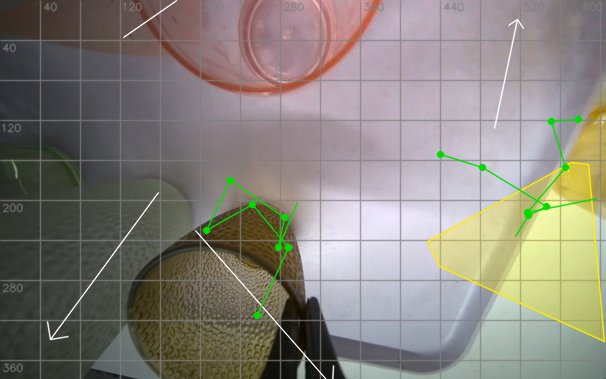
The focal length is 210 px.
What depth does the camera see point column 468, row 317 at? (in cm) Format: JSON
{"result_cm": 16.3}
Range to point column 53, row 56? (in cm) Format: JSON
{"result_cm": 13.3}
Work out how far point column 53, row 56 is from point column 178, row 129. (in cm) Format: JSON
{"result_cm": 8.4}
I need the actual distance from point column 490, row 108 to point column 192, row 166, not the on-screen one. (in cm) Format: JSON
{"result_cm": 19.3}
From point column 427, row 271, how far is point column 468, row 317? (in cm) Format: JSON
{"result_cm": 4.9}
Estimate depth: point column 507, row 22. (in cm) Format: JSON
{"result_cm": 11.8}
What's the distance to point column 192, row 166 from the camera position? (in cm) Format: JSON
{"result_cm": 14.7}
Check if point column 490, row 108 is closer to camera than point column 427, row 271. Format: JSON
{"result": true}
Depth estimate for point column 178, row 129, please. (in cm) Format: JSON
{"result_cm": 14.1}
